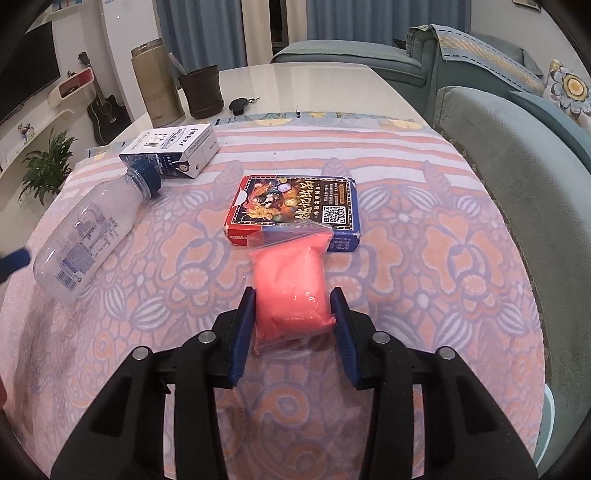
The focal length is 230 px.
- How far does the camera sit from the surface at [474, 227]? Tell me briefly.
- The camera sees the surface at [474, 227] at a depth of 15.0 cm.
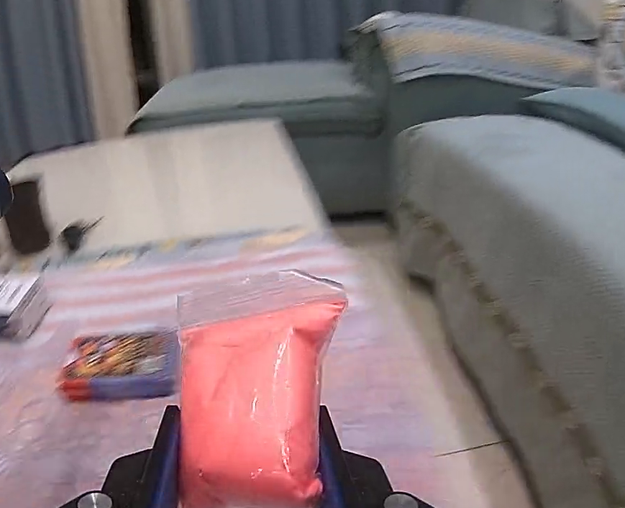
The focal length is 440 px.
- How far does the camera sit from the surface at [515, 362]? Tell me briefly.
- The camera sees the surface at [515, 362] at a depth of 65.6 cm.
